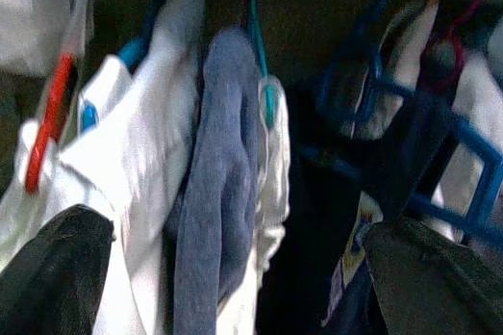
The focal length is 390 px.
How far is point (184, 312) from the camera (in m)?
0.227
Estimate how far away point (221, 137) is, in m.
0.185
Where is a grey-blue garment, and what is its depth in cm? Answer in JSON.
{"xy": [213, 203], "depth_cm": 19.3}
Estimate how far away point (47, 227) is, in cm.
8.5
